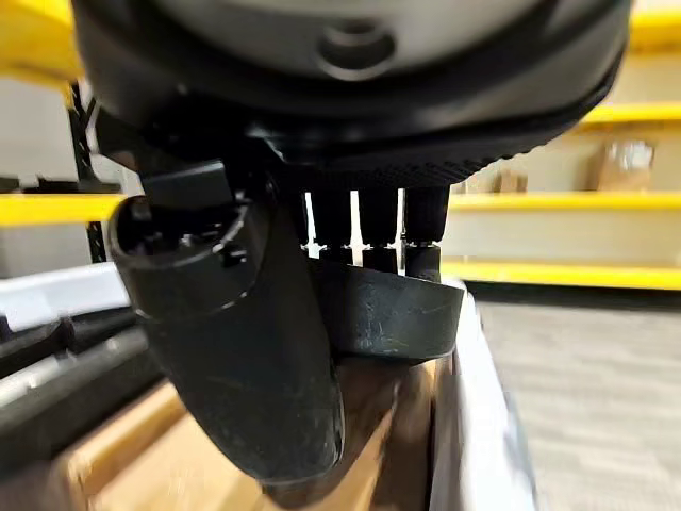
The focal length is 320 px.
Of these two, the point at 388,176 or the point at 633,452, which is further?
the point at 633,452

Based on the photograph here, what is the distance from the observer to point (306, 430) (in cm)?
7.6

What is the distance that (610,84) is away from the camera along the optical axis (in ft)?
0.211

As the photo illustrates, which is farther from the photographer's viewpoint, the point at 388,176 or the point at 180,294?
the point at 388,176

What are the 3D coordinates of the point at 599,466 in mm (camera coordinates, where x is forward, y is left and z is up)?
(633, -511, -391)

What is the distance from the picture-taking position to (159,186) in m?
0.060

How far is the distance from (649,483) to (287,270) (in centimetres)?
88.0

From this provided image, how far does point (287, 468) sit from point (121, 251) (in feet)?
0.201

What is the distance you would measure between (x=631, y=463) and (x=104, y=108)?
0.944m

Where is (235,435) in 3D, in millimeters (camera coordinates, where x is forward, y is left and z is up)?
(71, 23, -37)

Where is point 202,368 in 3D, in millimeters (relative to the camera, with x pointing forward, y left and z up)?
(64, 27, -20)

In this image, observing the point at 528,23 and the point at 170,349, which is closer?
the point at 528,23

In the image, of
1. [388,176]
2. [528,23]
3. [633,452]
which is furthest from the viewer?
[633,452]

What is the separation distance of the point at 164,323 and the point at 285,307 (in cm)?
2.3

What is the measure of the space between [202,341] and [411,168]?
0.193ft

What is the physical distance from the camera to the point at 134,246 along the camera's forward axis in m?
0.062

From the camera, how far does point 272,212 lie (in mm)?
61

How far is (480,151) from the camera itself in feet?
0.209

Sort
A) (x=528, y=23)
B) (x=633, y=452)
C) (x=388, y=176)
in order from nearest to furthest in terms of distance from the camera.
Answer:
(x=528, y=23) < (x=388, y=176) < (x=633, y=452)

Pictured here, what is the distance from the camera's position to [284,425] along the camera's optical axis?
2.87 inches

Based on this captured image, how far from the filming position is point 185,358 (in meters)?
0.064

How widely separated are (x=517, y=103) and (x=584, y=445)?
90.4cm

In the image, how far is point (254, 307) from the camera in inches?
2.34
